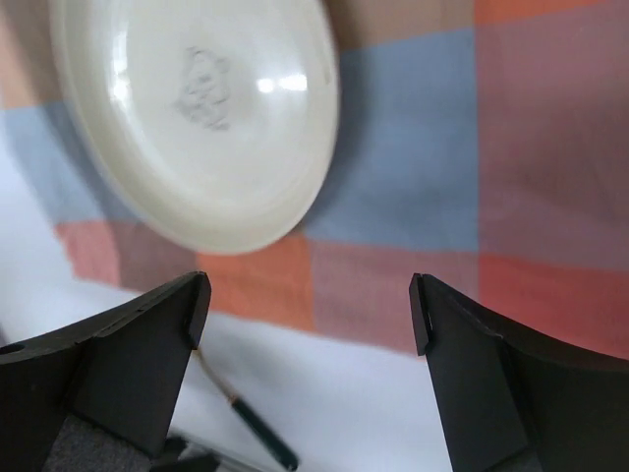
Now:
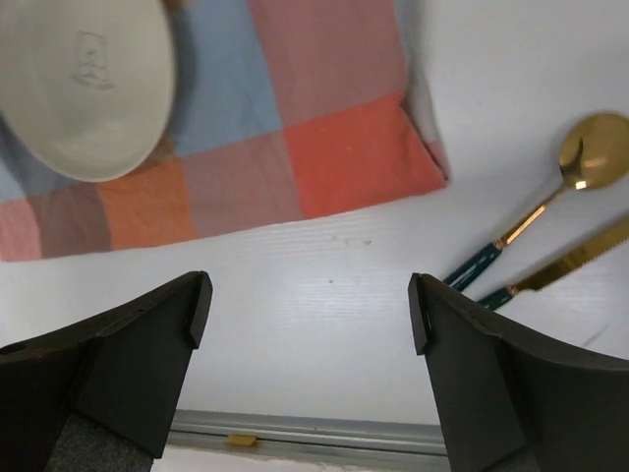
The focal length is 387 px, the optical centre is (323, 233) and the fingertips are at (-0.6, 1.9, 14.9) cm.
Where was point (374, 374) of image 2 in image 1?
out of view
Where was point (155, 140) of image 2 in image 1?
[297, 219]
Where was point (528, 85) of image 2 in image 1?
out of view
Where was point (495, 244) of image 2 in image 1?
out of view
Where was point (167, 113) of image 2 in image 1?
[318, 190]
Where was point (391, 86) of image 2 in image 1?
out of view
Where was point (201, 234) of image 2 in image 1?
[320, 331]
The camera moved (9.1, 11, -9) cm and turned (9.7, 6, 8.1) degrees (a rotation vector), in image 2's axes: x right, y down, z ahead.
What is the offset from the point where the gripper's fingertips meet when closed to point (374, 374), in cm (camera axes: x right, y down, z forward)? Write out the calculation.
Match in image 1: out of view, so can't triangulate
Depth ≈ 32.8 cm
Right of the camera = (x − centre x) × depth ÷ focal length = (374 − 323) × 32.8 ÷ 387 = 4.3 cm
Down from the camera = (y − centre y) × depth ÷ focal length = (374 − 233) × 32.8 ÷ 387 = 12.0 cm
From the fingertips = (right, down, depth) − fingertips = (4.3, 12.0, 32.8) − (-0.6, 1.9, 14.9) = (4.9, 10.1, 17.9) cm
Is that point where the fingertips would close? no
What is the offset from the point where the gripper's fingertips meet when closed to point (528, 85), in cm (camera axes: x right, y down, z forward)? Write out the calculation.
Match in image 1: out of view, so can't triangulate
Depth ≈ 23.2 cm
Right of the camera ≈ 12.5 cm
Down from the camera ≈ -9.0 cm
From the fingertips = (right, down, depth) − fingertips = (12.5, -9.0, 23.2) − (-0.6, 1.9, 14.9) = (13.1, -10.9, 8.3) cm
Is that point where the fingertips would close? no
